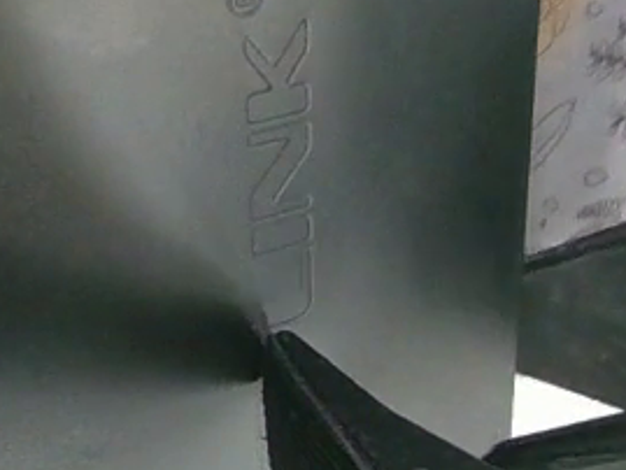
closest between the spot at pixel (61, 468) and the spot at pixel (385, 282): the spot at pixel (61, 468)
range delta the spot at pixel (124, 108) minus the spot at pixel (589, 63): -9.1 cm
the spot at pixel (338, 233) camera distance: 15.2 cm
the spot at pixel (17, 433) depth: 12.9 cm
